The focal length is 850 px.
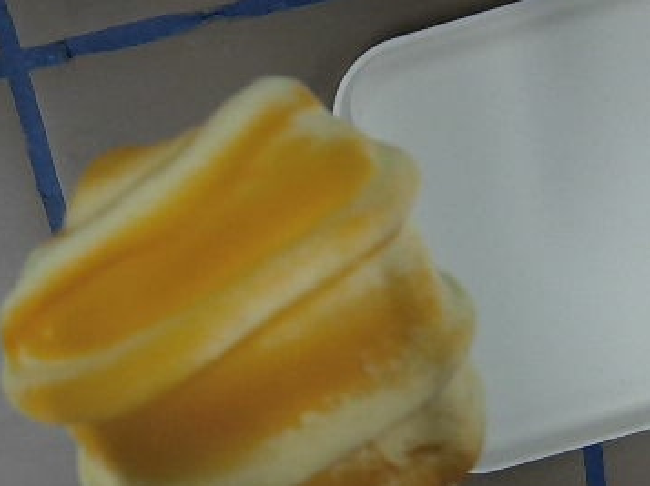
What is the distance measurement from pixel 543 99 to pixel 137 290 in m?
0.331

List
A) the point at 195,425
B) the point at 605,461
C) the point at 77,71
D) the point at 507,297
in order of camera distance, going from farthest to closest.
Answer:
1. the point at 605,461
2. the point at 507,297
3. the point at 77,71
4. the point at 195,425

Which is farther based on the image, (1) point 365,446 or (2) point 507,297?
(2) point 507,297

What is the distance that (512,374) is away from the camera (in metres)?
0.437

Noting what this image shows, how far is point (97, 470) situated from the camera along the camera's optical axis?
11.5cm

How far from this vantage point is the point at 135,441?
4.30 inches

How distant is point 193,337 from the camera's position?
0.346 feet

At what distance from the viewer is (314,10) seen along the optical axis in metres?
0.386

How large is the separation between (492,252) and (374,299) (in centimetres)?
31.7

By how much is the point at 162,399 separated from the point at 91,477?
0.020 metres

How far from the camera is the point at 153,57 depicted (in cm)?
38.3

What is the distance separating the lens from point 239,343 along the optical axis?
0.106 metres

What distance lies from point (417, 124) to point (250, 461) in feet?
1.016

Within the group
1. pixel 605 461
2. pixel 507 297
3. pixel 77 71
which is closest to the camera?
pixel 77 71

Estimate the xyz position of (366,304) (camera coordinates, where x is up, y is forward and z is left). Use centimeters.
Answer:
(-0.8, 11.3, -0.5)

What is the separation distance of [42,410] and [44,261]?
0.021 metres

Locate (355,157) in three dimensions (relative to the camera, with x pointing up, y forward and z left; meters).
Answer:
(0.012, 0.116, -0.004)

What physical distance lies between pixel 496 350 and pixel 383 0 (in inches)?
7.05

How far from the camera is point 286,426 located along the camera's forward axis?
10.9 centimetres

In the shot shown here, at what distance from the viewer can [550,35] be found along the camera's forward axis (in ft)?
1.308

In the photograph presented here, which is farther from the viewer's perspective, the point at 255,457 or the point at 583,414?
the point at 583,414

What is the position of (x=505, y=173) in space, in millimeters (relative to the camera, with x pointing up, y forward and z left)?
(33, 413, -85)
